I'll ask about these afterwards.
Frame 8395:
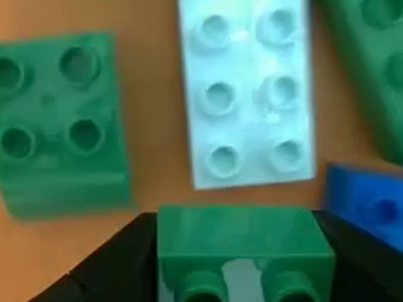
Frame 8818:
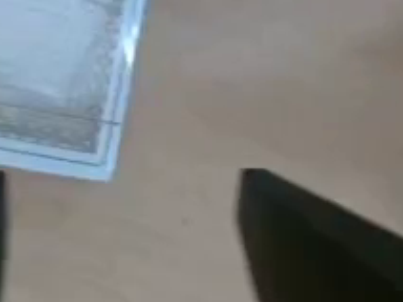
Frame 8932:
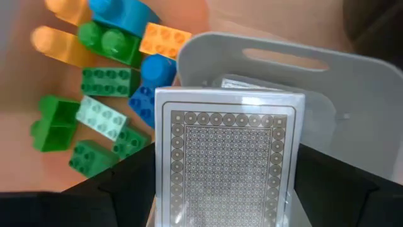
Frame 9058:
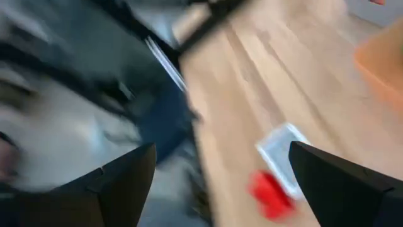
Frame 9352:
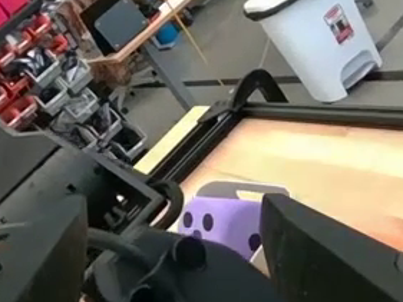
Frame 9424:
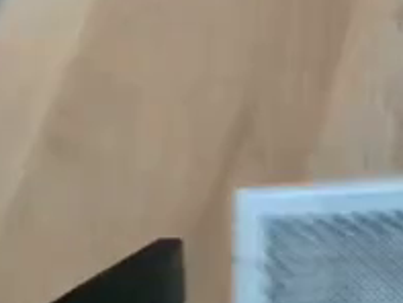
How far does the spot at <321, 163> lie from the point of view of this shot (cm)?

approx. 19.9 cm

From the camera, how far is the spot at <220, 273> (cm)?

approx. 19.6 cm

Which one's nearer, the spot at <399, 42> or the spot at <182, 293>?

the spot at <182, 293>

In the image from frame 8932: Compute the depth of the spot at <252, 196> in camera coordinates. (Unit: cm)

approx. 9.4 cm

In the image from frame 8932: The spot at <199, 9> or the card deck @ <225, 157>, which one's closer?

the card deck @ <225, 157>

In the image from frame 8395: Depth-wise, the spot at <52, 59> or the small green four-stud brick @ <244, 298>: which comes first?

the small green four-stud brick @ <244, 298>

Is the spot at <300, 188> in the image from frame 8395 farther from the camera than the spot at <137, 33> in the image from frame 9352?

no

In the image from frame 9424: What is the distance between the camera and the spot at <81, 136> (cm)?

approx. 22.8 cm

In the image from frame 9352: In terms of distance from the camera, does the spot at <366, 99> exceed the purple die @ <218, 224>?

yes

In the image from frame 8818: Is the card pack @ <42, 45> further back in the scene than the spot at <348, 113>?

no

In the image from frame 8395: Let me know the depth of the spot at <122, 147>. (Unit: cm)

approx. 11.5 cm

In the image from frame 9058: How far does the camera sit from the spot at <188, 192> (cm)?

approx. 35.2 cm

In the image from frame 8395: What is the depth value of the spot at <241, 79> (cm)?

approx. 12.3 cm

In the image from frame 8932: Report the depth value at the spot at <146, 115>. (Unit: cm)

approx. 20.6 cm

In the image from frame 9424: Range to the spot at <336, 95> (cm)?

approx. 20.6 cm

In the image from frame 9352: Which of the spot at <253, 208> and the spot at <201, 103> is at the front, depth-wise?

the spot at <253, 208>

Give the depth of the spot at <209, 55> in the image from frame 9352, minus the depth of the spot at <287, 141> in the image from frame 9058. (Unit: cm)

345.6 cm

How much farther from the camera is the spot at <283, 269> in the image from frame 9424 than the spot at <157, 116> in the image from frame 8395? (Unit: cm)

3.8 cm

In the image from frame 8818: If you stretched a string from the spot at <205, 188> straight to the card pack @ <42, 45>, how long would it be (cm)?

approx. 8.7 cm

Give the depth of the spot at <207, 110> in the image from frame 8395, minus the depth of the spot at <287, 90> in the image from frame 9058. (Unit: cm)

-23.5 cm

